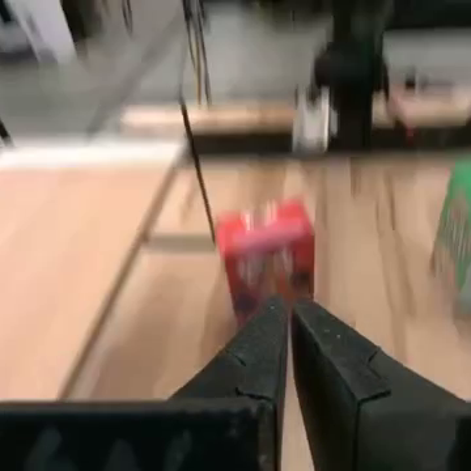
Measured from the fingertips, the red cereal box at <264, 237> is 0.21 m away.
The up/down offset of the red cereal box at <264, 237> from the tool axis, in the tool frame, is 0.05 m down.
